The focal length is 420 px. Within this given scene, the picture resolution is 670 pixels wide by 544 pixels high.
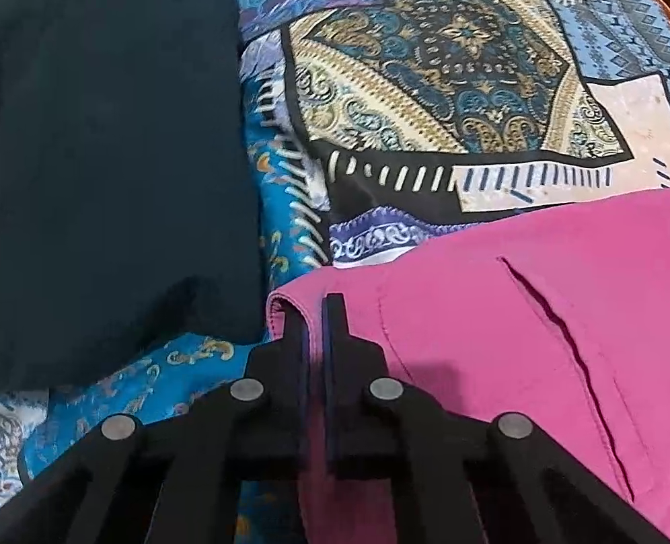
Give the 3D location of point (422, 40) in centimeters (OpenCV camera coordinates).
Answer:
(5.7, -14.2, 22.6)

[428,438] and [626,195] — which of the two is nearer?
[428,438]

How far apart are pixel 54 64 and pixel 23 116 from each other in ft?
0.129

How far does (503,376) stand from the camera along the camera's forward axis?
0.394 ft

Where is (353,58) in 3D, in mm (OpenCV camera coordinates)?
(12, -119, 211)

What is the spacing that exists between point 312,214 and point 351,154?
3.6 centimetres

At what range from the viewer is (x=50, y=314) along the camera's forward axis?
161 mm

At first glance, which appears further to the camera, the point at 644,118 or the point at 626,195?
the point at 644,118

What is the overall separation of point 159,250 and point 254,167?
6.6cm

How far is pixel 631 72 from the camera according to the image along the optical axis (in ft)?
0.888

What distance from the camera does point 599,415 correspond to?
4.65 inches

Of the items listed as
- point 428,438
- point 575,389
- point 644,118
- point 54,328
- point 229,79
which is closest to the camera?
point 428,438

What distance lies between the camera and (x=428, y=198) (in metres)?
0.199

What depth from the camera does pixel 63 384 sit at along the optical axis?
17.0 centimetres

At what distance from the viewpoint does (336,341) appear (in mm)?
101

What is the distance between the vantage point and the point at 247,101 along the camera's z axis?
218mm

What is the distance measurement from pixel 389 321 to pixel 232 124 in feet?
0.369

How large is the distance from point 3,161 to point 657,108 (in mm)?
483

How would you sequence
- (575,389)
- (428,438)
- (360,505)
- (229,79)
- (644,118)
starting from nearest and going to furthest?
(428,438), (360,505), (575,389), (229,79), (644,118)

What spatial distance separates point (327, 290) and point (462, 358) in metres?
0.047

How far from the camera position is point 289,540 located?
98 millimetres

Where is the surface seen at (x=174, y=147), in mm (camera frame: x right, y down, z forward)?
(-72, -54, 170)
